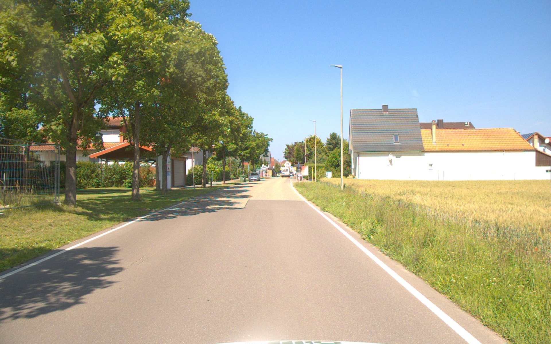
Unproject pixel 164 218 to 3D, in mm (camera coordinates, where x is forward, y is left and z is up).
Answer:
(15343, 3814, -1570)

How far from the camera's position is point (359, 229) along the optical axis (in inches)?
470

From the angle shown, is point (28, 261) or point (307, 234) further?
point (307, 234)

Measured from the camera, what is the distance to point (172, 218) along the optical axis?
1548 cm

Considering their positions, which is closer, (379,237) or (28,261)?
(28,261)

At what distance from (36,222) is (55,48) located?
443 centimetres

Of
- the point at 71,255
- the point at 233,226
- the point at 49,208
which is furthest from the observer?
the point at 49,208

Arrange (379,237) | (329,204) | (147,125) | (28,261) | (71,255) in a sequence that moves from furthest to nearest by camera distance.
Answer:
(147,125), (329,204), (379,237), (71,255), (28,261)

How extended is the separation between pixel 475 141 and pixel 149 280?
208 ft

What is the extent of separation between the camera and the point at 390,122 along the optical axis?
65.2 m

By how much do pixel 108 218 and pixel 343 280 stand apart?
1071 cm

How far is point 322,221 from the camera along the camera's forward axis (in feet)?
46.4

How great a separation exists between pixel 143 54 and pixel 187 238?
6.65 metres

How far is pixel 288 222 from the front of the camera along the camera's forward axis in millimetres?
13731

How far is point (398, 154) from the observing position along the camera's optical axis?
62.7 metres

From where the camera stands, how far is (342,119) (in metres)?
30.5

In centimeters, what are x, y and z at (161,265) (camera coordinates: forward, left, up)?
(785, 200, -155)

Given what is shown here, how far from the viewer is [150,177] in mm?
43959

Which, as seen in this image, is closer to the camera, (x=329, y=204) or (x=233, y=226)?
(x=233, y=226)

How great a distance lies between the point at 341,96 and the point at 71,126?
61.5 feet

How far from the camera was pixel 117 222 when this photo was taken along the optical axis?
14321 millimetres

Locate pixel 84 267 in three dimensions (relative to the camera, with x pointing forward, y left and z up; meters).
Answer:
(7.76, 3.27, -1.58)

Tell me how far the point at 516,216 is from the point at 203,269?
7068 mm
